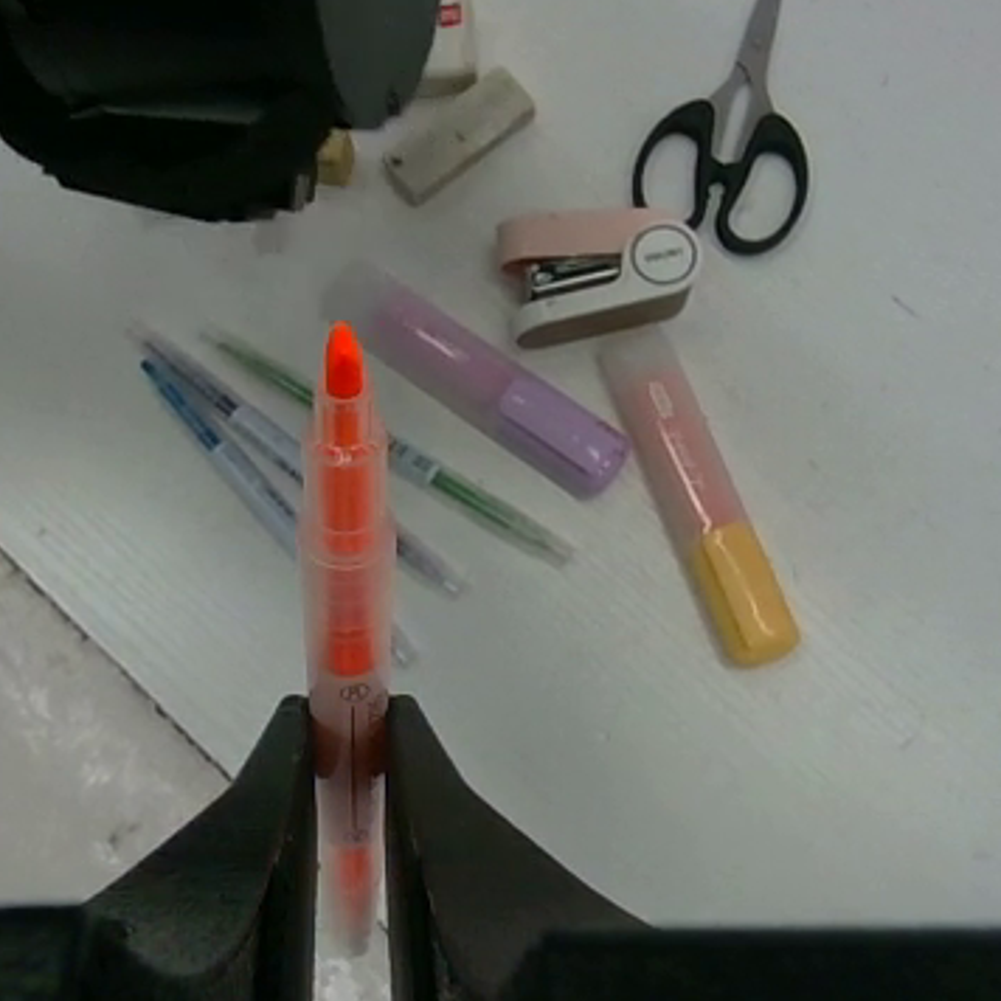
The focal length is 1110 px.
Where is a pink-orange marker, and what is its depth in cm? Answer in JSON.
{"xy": [350, 538], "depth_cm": 11.3}
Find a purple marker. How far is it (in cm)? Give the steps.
Position in the image: (487, 389)
Endpoints: (334, 284), (615, 475)
Size in pixels = sqrt((615 - 334)**2 + (475 - 284)**2) = 340 px
Real size ~ 11.9 cm
Depth = focal length * real size / size in pixels = 1110 * 11.9 / 340 = 38.9 cm
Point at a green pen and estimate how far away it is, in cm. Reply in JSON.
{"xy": [411, 462], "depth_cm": 38.1}
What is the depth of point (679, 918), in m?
0.355
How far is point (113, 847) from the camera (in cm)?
37.6
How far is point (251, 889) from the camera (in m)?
0.083
